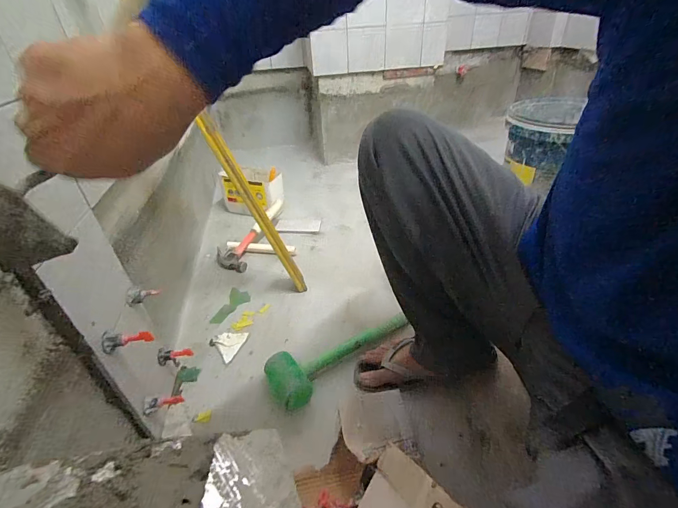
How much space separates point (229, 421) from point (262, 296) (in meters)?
0.341

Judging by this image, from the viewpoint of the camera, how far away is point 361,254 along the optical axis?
1.068 meters

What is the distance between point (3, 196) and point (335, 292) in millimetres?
716

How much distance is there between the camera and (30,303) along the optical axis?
0.383m

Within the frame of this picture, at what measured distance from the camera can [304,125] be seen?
1.979m

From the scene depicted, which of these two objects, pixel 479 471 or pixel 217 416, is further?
pixel 217 416

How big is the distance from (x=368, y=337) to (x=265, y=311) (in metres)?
0.276

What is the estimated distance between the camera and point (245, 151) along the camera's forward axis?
192.4 cm

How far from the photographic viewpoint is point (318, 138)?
2077 millimetres

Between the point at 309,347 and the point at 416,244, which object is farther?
the point at 309,347

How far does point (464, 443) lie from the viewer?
1.888 ft

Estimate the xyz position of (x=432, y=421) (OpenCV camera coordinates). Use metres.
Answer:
(0.166, 0.296, 0.606)

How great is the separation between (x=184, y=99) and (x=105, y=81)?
44mm

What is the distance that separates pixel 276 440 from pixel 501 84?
2.490 metres

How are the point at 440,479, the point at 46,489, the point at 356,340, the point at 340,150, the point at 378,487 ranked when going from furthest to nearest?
1. the point at 340,150
2. the point at 356,340
3. the point at 440,479
4. the point at 378,487
5. the point at 46,489

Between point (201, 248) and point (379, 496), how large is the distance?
2.827 ft

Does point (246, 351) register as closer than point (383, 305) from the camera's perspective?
Yes

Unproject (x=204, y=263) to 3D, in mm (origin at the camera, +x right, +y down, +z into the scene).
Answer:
(-403, 30, 1031)

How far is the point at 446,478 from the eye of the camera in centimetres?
53.0

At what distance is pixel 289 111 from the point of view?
187.6cm

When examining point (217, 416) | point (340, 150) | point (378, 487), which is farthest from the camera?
point (340, 150)

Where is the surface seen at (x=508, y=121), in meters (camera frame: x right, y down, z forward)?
(0.547, -0.429, 1.113)

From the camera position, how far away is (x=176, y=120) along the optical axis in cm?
23.6
